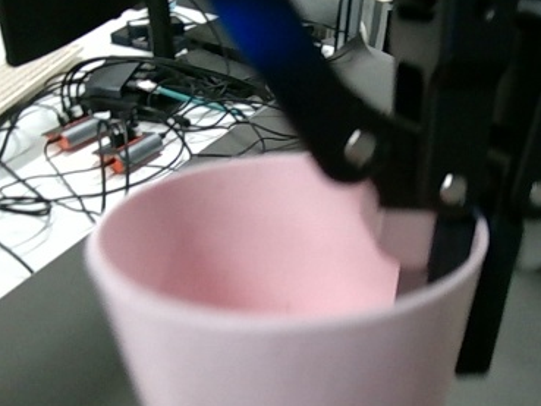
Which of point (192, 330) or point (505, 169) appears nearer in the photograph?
point (192, 330)

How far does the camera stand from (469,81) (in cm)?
9.7

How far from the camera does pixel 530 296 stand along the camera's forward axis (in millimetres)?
708

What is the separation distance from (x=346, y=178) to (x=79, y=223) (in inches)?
29.89

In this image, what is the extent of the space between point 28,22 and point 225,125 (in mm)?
331

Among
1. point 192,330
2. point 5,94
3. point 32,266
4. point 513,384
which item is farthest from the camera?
point 5,94

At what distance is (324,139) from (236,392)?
0.156 ft

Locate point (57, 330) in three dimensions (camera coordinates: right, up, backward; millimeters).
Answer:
(-235, -144, -652)

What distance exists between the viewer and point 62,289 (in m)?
0.70

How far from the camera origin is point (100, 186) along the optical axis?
0.89 m

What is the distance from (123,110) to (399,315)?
976 millimetres

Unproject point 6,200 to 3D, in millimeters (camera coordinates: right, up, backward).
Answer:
(-369, 1, -853)

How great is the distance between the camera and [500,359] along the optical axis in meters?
0.62

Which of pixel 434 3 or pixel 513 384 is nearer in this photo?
pixel 434 3

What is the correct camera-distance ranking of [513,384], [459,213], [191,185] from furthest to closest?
[513,384] → [191,185] → [459,213]

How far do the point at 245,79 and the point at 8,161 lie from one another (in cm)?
44.2

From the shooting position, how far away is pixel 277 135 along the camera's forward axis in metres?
1.02

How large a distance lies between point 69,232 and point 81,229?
0.01m

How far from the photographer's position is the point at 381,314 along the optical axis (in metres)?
0.08

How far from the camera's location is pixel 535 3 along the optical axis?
0.320 ft

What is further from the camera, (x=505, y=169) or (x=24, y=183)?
(x=24, y=183)

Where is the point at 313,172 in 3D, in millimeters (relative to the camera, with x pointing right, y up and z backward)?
(11, 7, -140)

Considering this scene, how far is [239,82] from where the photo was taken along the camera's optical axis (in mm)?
1101
